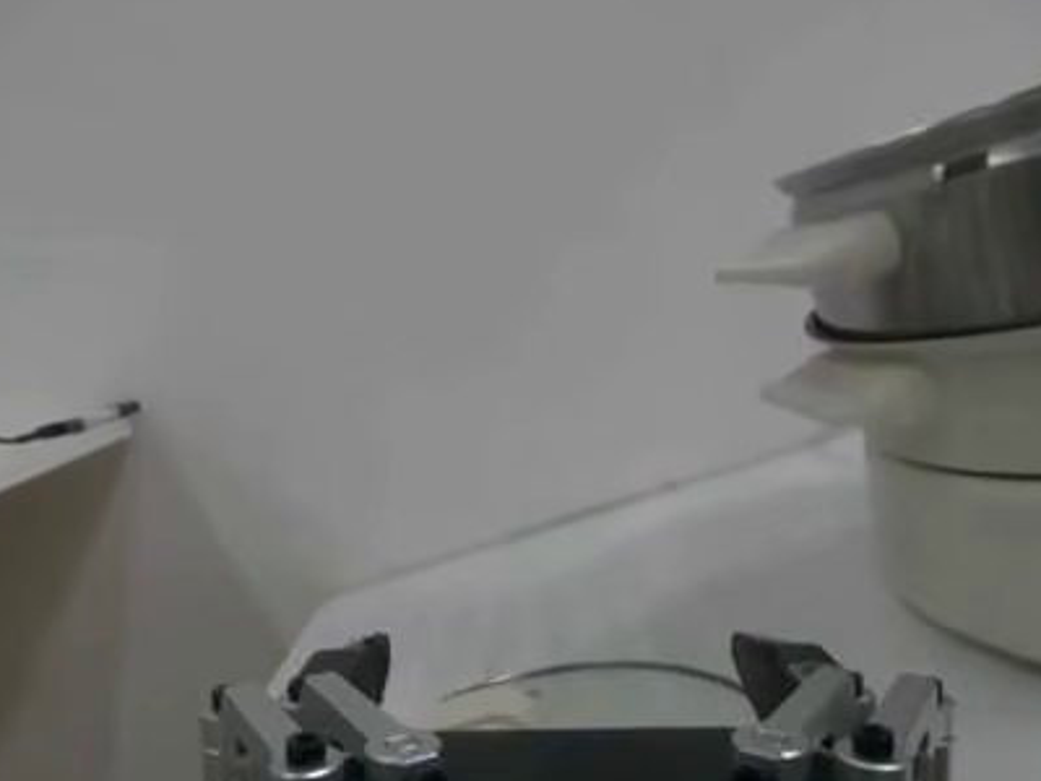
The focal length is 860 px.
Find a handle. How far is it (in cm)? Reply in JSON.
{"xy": [841, 251], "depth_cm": 32.2}
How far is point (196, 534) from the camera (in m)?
0.777
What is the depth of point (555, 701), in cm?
45.5
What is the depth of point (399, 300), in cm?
71.6
